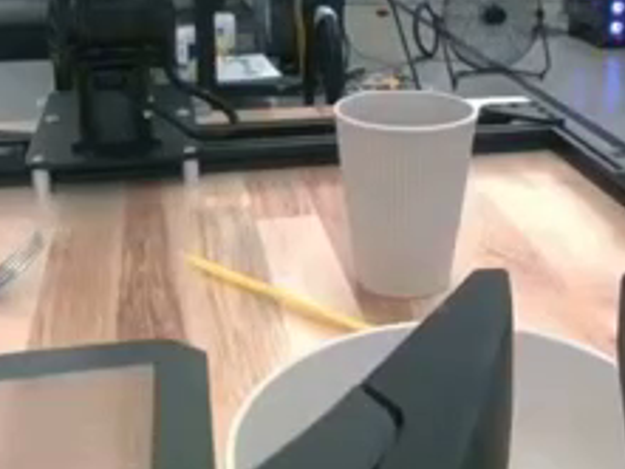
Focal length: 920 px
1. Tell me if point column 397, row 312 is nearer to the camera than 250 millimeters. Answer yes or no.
No
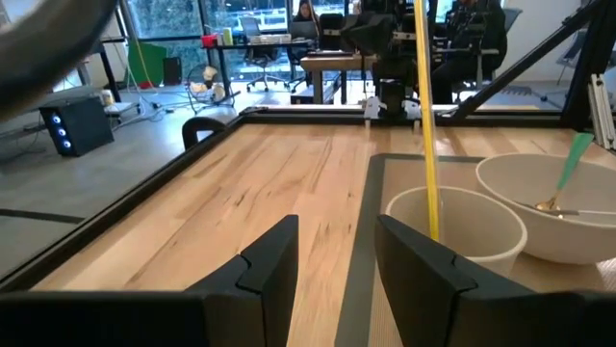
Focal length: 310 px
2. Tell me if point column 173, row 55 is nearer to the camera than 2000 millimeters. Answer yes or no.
No
